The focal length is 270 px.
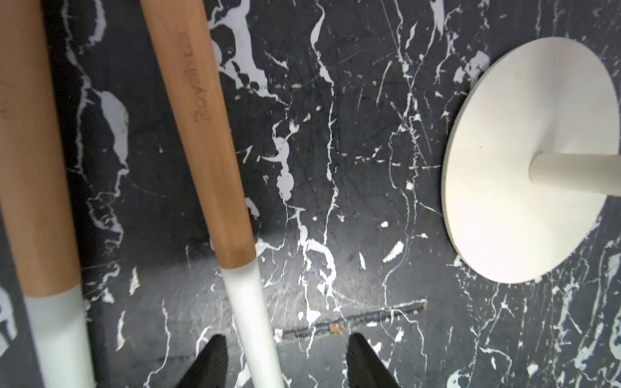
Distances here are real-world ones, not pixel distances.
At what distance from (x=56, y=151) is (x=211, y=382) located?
9.0 cm

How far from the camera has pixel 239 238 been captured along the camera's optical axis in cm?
10.0

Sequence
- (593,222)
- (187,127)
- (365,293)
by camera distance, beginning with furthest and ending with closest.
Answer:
(593,222) → (365,293) → (187,127)

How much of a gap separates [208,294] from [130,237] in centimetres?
4.3

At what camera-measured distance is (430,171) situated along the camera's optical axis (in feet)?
0.503

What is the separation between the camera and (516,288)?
195 mm

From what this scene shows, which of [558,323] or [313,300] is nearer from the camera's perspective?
[313,300]

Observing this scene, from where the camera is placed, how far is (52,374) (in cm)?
9.5

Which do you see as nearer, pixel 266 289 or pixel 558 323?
pixel 266 289

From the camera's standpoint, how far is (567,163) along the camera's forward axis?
0.512 ft

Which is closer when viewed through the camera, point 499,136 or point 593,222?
point 499,136

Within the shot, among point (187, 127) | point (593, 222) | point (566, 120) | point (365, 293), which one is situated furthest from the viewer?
point (593, 222)

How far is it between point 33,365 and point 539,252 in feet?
0.933

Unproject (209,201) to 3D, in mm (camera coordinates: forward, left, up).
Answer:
(93, 37, -2)

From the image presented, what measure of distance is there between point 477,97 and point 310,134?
9.3 centimetres

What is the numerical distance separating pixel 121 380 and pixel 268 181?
11.2cm

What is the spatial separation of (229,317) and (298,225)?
0.055m

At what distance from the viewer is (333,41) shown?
4.83 inches

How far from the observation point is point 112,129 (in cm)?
10.0

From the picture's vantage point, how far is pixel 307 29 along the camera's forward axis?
0.118 meters

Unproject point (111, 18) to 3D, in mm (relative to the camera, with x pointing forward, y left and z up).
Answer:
(94, 74, 61)

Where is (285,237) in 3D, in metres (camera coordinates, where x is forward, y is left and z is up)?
(0.132, 0.013, -0.021)

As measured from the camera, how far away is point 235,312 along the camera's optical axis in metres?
0.108
